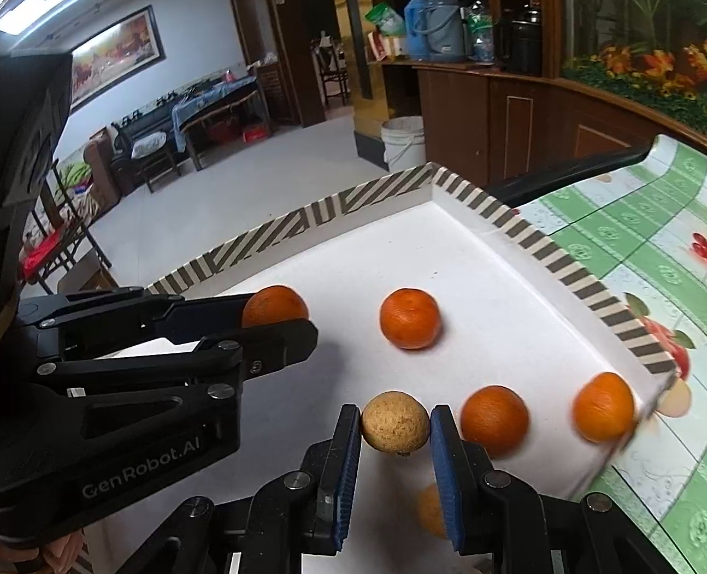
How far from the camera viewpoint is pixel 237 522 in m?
0.062

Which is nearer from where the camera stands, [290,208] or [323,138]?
[290,208]

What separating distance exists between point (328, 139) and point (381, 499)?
3074 mm

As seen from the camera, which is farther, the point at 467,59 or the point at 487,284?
the point at 467,59

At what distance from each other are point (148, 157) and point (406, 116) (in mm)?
2850

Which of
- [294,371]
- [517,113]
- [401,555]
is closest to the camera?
[401,555]

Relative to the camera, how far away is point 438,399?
0.154 metres

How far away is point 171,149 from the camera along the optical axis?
3098mm

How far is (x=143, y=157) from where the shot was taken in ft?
9.728

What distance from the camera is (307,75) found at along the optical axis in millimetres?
3074

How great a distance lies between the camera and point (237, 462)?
14.7 cm

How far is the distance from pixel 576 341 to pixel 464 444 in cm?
12.1

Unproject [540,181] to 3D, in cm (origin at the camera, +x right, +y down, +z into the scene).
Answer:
(18.3, -11.3, 29.0)

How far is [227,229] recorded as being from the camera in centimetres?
198.6

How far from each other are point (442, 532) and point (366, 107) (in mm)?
2243

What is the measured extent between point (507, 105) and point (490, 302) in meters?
1.258

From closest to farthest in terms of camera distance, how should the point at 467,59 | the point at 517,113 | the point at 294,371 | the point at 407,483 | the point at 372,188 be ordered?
the point at 407,483 → the point at 294,371 → the point at 372,188 → the point at 517,113 → the point at 467,59

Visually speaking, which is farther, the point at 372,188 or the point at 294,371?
the point at 372,188

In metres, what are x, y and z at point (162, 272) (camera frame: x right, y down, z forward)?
(-1.180, -0.125, 1.845)

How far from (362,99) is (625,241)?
2099mm

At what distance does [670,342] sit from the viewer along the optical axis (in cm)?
14.6

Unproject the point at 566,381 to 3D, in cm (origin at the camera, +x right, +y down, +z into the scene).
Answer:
(11.1, 4.7, 14.6)

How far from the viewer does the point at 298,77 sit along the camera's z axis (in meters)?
3.018
